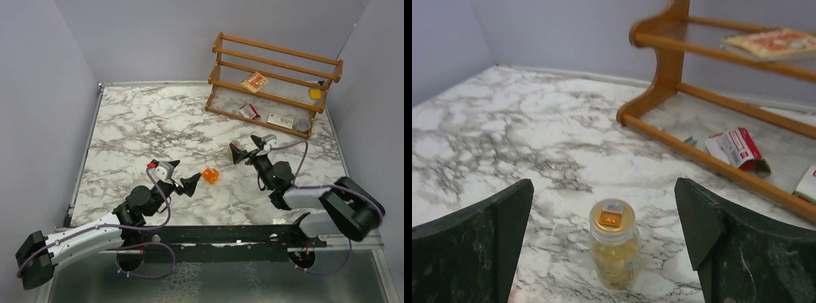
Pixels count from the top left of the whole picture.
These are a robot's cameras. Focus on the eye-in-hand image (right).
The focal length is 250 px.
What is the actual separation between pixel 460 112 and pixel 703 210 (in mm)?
617

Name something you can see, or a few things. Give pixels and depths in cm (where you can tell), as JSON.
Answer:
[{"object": "white-and-grey marbled table", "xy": [506, 138], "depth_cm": 47.3}, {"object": "small clear cylindrical jar", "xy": [614, 244]}]

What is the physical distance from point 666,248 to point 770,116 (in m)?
0.312

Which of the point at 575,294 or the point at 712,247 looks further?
the point at 575,294

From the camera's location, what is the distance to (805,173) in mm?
309

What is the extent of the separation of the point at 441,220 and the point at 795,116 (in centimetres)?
56.2

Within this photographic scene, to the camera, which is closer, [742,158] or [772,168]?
[742,158]

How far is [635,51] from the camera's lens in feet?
1.921

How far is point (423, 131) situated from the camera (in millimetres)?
517

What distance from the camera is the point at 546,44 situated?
688 mm

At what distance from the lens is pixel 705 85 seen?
21.80 inches

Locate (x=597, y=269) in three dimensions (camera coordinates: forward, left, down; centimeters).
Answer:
(24.6, 1.8, 11.6)

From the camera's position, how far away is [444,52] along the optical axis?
67.6 centimetres

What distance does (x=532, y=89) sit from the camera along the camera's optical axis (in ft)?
2.047

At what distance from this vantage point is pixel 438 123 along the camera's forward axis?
1.761 ft

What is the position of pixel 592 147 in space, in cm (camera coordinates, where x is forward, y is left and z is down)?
(43.5, 4.0, -0.8)

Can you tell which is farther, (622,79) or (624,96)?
(622,79)

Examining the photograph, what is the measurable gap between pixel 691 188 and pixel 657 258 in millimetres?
188
